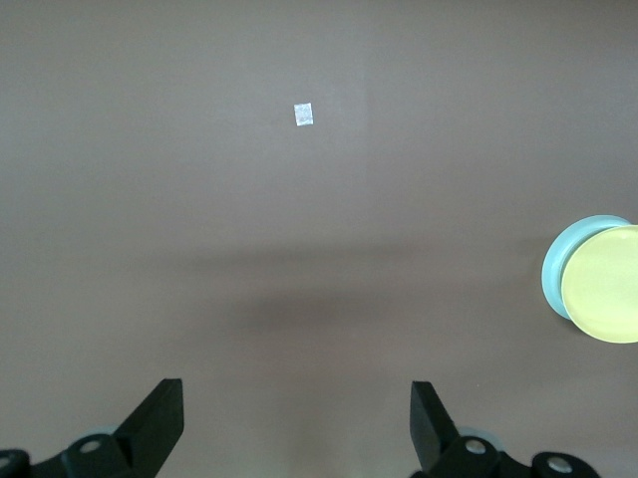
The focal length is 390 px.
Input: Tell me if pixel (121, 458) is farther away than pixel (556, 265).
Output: no
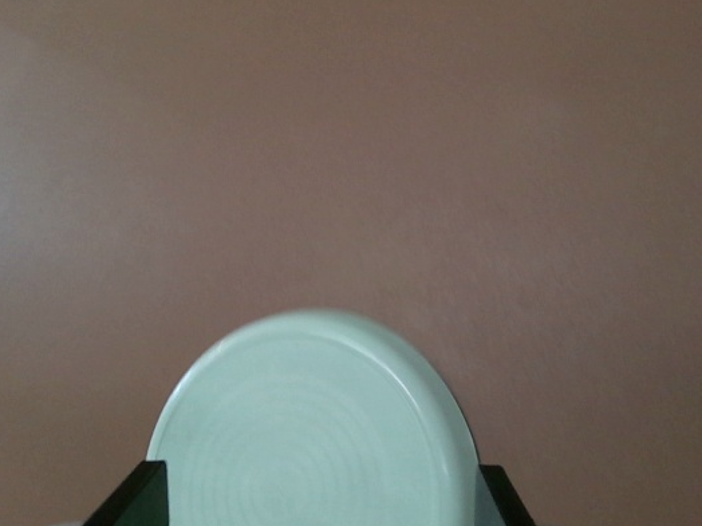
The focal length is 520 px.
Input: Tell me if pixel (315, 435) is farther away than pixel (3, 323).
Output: no
